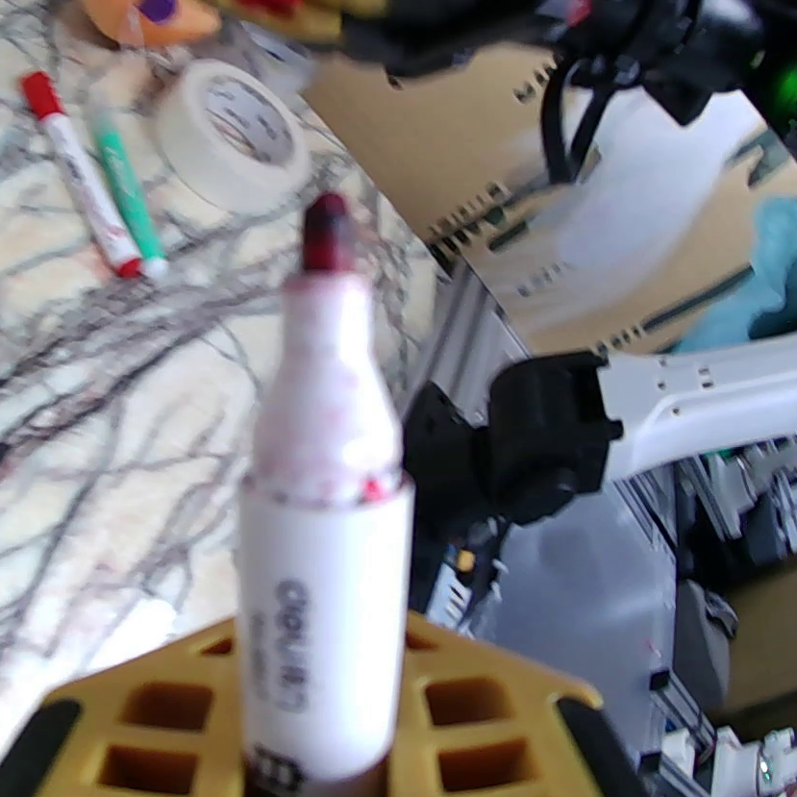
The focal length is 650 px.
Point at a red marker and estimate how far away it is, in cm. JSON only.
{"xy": [113, 238], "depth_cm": 33.0}
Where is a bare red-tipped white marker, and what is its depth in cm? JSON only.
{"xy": [327, 502], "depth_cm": 4.8}
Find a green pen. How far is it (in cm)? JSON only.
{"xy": [122, 181], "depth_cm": 35.8}
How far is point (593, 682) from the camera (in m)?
0.49
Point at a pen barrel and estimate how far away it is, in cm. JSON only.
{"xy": [322, 574], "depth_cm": 4.8}
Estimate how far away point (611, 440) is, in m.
0.32
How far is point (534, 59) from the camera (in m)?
0.55
